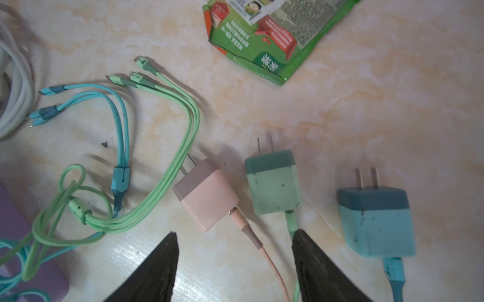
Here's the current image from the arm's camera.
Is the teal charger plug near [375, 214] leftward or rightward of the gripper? right
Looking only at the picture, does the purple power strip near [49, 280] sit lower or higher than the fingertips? Lower
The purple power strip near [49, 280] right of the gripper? No
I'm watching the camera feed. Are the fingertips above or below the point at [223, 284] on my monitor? Above
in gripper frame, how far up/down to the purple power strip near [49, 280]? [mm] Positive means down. 99
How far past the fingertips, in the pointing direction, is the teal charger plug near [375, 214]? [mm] 27
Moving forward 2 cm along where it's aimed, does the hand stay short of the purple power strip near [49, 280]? Yes
